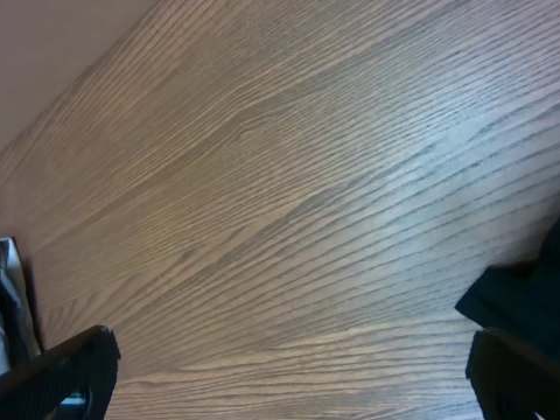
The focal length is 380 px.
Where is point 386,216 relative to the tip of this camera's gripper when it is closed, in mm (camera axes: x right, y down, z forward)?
(83, -29, 208)

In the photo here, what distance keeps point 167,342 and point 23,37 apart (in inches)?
13.86

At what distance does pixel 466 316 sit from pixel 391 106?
17.0cm

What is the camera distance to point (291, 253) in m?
0.351

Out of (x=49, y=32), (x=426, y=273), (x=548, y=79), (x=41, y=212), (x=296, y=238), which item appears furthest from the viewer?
(x=41, y=212)

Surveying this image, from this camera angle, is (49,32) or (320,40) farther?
(49,32)

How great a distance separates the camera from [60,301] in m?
0.547

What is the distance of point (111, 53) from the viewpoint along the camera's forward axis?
44.3 cm

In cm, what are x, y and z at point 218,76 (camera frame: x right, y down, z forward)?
(-5.9, -13.1, 37.2)

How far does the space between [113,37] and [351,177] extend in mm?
320

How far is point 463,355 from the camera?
0.284m

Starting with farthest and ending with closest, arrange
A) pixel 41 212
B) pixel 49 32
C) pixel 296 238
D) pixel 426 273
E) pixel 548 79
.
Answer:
pixel 41 212 > pixel 49 32 > pixel 296 238 > pixel 426 273 > pixel 548 79

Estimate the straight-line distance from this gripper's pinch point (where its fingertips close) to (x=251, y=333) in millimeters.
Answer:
303

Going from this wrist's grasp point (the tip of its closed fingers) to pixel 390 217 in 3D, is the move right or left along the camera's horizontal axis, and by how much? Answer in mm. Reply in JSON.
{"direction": "right", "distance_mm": 86}

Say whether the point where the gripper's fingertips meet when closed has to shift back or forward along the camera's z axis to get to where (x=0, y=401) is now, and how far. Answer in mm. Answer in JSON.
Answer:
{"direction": "back", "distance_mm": 34}

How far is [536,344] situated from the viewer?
247 millimetres

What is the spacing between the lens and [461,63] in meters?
0.265

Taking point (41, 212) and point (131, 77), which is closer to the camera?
point (131, 77)

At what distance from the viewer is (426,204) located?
0.287 m

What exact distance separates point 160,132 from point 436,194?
0.963 feet

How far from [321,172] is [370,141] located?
0.050m

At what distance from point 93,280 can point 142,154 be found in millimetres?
190

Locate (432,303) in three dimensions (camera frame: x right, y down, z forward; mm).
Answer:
(119, 73, 291)

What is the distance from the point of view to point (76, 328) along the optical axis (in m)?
0.533

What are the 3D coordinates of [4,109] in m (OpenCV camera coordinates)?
(-0.341, -0.125, 0.477)

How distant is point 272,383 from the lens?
0.376 metres
